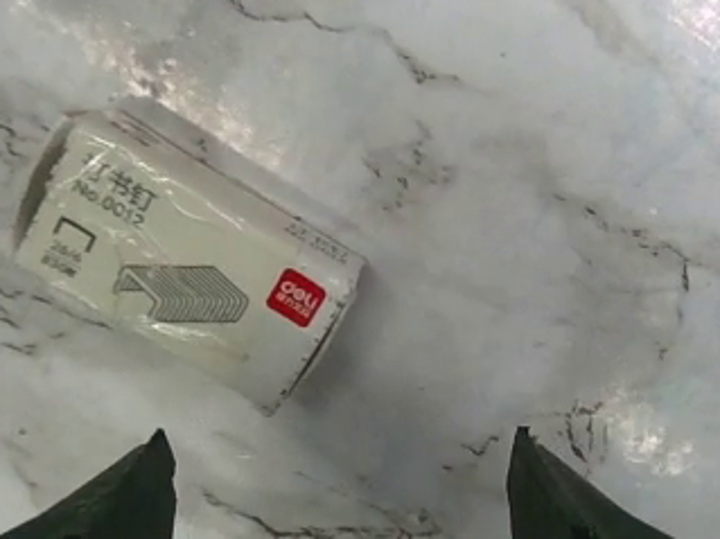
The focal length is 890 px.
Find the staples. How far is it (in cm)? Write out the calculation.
Pixel: (186, 255)
Endpoints: (41, 157), (335, 337)
Span in the image = √((335 − 41)² + (337 − 157)²) = 345 px
Physical span ≈ 5.9 cm
Depth = focal length × physical span / span in the image = 890 × 5.9 / 345 = 15.2 cm
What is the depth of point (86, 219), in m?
0.15
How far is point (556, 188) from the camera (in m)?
0.16
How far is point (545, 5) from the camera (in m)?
0.15
